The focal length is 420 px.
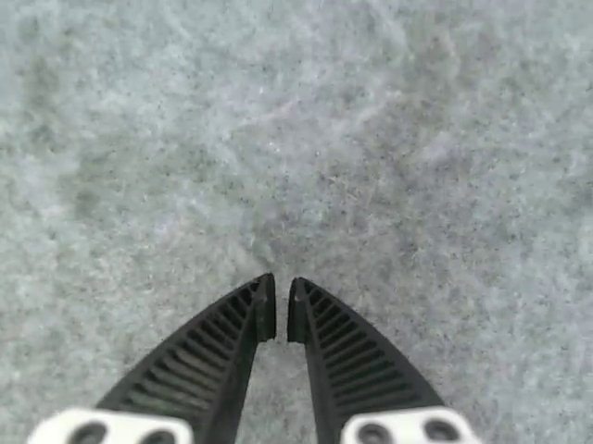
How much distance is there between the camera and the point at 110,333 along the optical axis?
131mm

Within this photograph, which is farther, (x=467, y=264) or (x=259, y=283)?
(x=467, y=264)

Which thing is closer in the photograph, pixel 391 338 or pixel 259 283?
pixel 259 283

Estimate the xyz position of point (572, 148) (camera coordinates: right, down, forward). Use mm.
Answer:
(100, -25, 150)

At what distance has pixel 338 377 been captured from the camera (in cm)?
9.0

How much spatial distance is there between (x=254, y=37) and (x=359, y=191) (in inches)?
2.45

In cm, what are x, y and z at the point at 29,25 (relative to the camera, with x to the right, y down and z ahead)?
(-8.3, -6.0, 13.2)

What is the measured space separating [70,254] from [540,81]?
16.9cm

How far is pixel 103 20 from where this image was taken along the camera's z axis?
13.5 centimetres

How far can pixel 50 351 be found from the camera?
12.9 centimetres

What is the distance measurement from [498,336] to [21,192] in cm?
16.2

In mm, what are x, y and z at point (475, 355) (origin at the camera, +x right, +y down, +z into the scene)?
(62, 47, 143)

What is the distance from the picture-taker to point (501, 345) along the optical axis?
144 millimetres

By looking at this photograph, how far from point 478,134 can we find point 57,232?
14.2 cm

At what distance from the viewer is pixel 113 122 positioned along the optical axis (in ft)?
0.439

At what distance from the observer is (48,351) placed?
0.129 meters

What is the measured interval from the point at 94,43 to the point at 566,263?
0.175m

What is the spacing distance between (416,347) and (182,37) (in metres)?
0.128

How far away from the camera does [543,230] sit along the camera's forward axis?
148mm

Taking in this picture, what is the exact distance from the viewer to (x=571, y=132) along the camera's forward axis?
0.150 m
